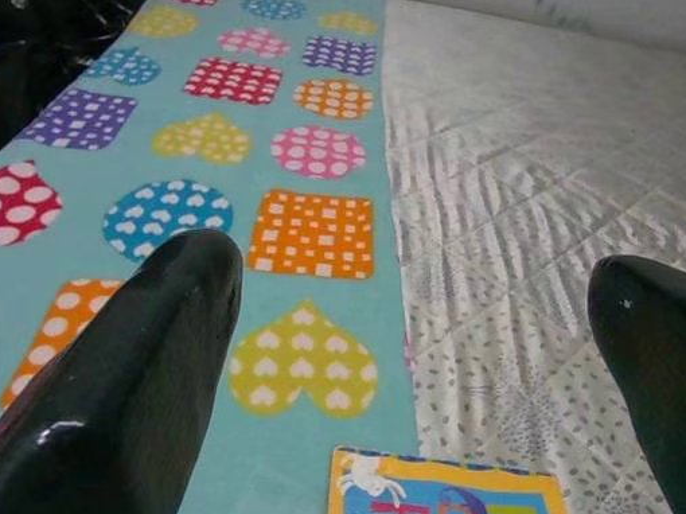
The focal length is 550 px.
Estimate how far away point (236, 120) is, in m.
0.75
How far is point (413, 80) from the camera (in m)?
0.96
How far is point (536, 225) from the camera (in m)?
0.69
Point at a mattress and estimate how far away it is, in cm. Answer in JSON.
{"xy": [549, 151], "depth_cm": 84.9}
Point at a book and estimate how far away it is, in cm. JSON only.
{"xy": [397, 505], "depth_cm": 38.5}
